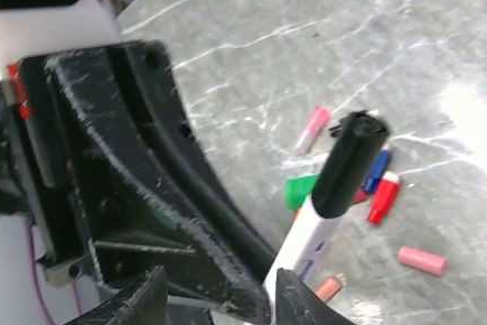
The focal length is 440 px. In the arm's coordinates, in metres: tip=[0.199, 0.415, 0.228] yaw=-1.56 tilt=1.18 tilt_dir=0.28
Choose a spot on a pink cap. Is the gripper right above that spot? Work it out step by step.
Pink cap: pixel (425, 261)
Spot straight below the gripper: (241, 283)
Offset right in the image ≈ 0.032 m
Offset up in the image ≈ 0.030 m
Image right, in the arm's axes = (cos(yaw), sin(yaw)) = (cos(-1.56), sin(-1.56)) = (0.011, -1.000)
Image up, in the arm's axes = (-sin(yaw), cos(yaw)) = (1.000, 0.011)
Move = offset right × image right + offset up × image up = 0.032 × (0.011, -1.000) + 0.030 × (1.000, 0.011) = (0.030, -0.032) m
Target = tip + move = (0.199, 0.415) + (0.030, -0.032) = (0.229, 0.383) m
Distance to move = √(0.030² + (-0.032)²) = 0.044 m
Lined up (within 0.02 m)? 0.044 ≥ 0.02, so no
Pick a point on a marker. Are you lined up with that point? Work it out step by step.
Marker: pixel (364, 132)
Spot straight below the gripper: (241, 283)
Offset right in the image ≈ 0.057 m
Offset up in the image ≈ 0.032 m
Image right, in the arm's axes = (cos(yaw), sin(yaw)) = (cos(-1.56), sin(-1.56)) = (0.011, -1.000)
Image up, in the arm's axes = (-sin(yaw), cos(yaw)) = (1.000, 0.011)
Move = offset right × image right + offset up × image up = 0.057 × (0.011, -1.000) + 0.032 × (1.000, 0.011) = (0.033, -0.057) m
Target = tip + move = (0.199, 0.415) + (0.033, -0.057) = (0.232, 0.358) m
Distance to move = √(0.033² + (-0.057)²) = 0.066 m
Lined up (within 0.02 m)? 0.066 ≥ 0.02, so no
